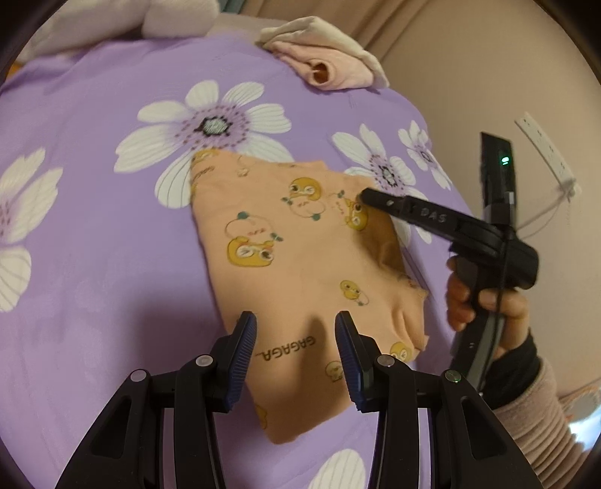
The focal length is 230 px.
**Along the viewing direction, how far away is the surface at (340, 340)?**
4.0 inches.

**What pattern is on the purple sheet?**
The purple sheet has a pattern of large white flowers with dark centers.

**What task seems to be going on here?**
Someone seems to be using hand-held grippers to fold or handle a piece of fabric on a bed.

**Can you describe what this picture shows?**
A peach-orange cloth printed with small yellow cartoon characters lies on a purple floral sheet, with black gripper jaws in front of it and a person's hand holding another black device at the right.

